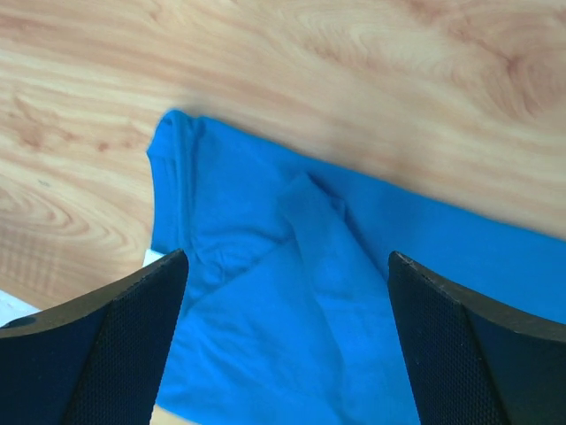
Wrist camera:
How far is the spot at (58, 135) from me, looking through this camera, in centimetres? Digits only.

26.4

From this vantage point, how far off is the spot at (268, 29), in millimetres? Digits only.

211

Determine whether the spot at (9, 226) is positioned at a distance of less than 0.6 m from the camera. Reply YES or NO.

YES

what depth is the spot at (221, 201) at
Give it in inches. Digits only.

9.0

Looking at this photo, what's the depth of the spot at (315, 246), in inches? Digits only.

8.5

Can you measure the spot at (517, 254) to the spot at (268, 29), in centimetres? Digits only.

19.5

